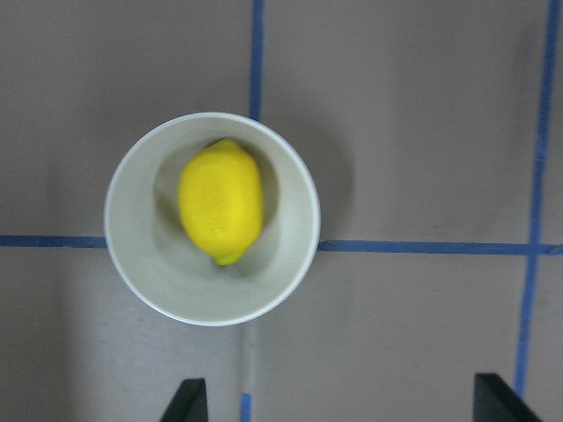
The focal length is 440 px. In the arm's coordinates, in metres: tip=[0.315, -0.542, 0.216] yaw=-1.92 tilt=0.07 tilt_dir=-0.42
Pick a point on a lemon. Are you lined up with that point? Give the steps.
Lemon: pixel (220, 202)
Going straight down, the gripper lands at: (319, 284)
Gap right in the picture ~ -0.074 m
Gap up in the picture ~ 0.073 m
Picture right, in the arm's axes = (cos(yaw), sin(yaw)) = (cos(-1.92), sin(-1.92)) = (-0.342, -0.940)
Picture up, in the arm's axes = (-sin(yaw), cos(yaw)) = (0.940, -0.342)
Move = gap right * picture right + gap up * picture up = -0.074 * (-0.342, -0.940) + 0.073 * (0.940, -0.342) = (0.094, 0.045) m
Goal = tip + move = (0.315, -0.542) + (0.094, 0.045) = (0.409, -0.497) m
Distance to move = sqrt(0.094**2 + 0.045**2) = 0.104 m
Lined up (within 0.02 m)? 0.104 >= 0.02, so no
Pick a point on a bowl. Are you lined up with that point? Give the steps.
Bowl: pixel (152, 274)
Going straight down, the gripper lands at: (319, 284)
Gap right in the picture ~ -0.131 m
Gap up in the picture ~ 0.018 m
Picture right, in the arm's axes = (cos(yaw), sin(yaw)) = (cos(-1.92), sin(-1.92)) = (-0.342, -0.940)
Picture up, in the arm's axes = (-sin(yaw), cos(yaw)) = (0.940, -0.342)
Move = gap right * picture right + gap up * picture up = -0.131 * (-0.342, -0.940) + 0.018 * (0.940, -0.342) = (0.062, 0.117) m
Goal = tip + move = (0.315, -0.542) + (0.062, 0.117) = (0.377, -0.425) m
Distance to move = sqrt(0.062**2 + 0.117**2) = 0.132 m
Lined up (within 0.02 m)? 0.132 >= 0.02, so no
